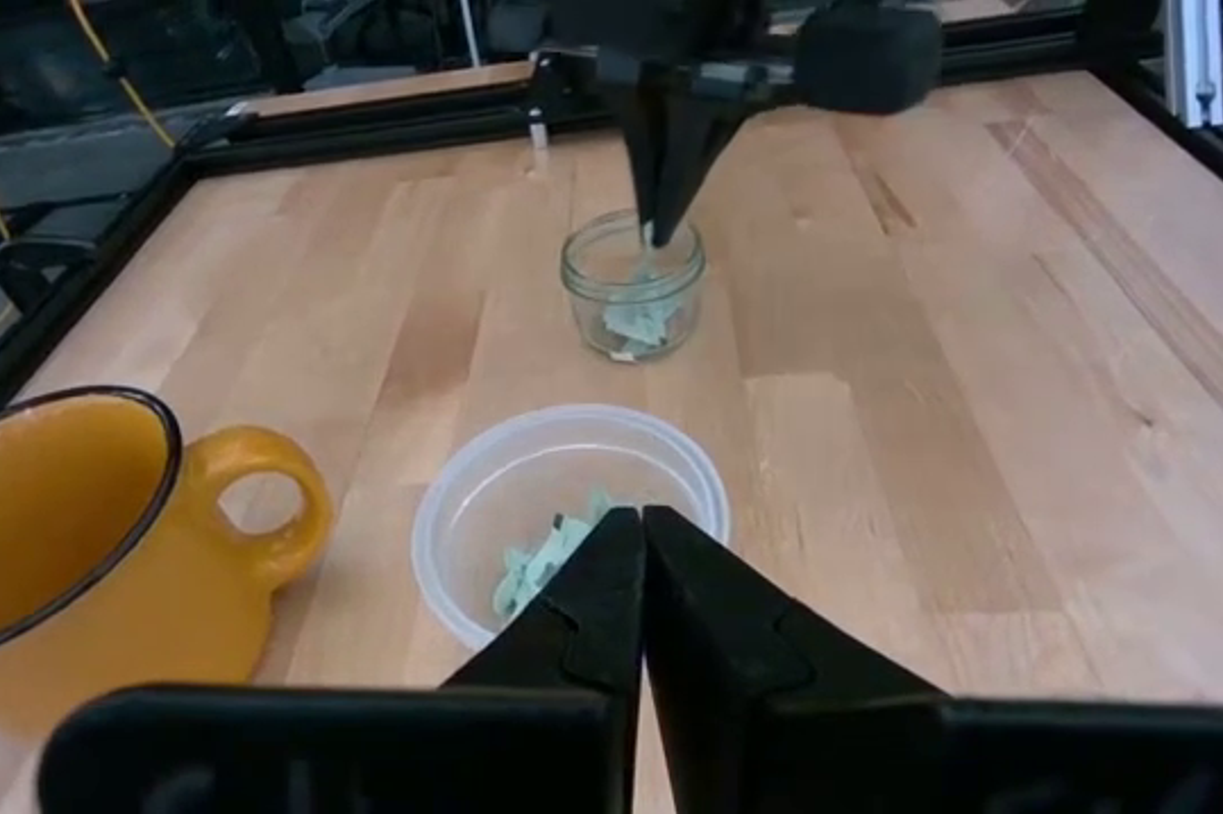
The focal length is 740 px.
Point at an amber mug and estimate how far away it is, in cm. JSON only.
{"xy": [46, 577], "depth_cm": 28.3}
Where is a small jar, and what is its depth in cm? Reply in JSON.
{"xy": [629, 282], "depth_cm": 36.0}
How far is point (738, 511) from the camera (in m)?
0.303
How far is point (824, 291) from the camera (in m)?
0.396
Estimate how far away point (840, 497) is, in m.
0.300
